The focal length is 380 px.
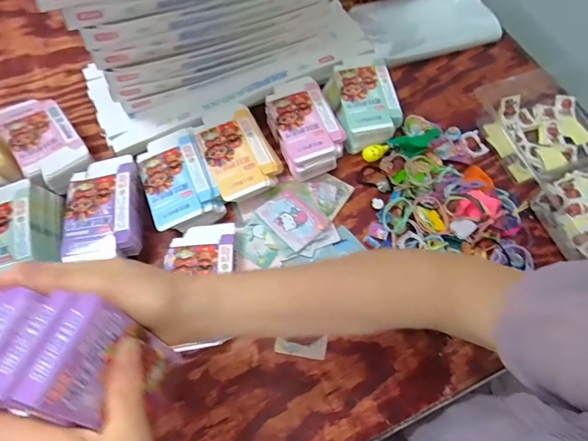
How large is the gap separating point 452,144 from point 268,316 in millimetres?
420

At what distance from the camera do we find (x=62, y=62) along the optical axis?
69.0 cm

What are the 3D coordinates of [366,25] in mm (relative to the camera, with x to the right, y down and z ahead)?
(122, -327, 646)

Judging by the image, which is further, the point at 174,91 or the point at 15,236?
the point at 174,91

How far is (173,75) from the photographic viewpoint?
54.8cm

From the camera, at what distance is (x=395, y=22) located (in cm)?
71.7

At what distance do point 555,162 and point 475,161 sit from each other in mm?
109

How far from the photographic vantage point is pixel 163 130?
22.73 inches

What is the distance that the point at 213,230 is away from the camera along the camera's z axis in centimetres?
51.8

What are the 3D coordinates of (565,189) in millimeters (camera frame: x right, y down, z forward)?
(363, -41, 513)

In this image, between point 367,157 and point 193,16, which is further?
point 367,157

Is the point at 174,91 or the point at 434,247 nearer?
the point at 434,247

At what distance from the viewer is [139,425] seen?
24.1cm

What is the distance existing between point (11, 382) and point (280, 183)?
410 millimetres

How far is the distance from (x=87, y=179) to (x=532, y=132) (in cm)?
66.5

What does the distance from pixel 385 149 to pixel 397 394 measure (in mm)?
336

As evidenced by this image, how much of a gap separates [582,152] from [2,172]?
84.7 centimetres

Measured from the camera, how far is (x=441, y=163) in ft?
1.83

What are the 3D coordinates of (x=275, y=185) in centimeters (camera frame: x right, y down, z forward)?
(-2.6, -5.0, 55.6)

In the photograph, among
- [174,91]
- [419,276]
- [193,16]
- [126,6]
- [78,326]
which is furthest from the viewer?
[174,91]

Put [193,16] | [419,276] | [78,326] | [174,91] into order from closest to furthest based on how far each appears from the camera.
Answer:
[78,326] → [419,276] → [193,16] → [174,91]

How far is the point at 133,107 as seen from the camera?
57.6 centimetres

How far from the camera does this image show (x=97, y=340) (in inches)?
9.36
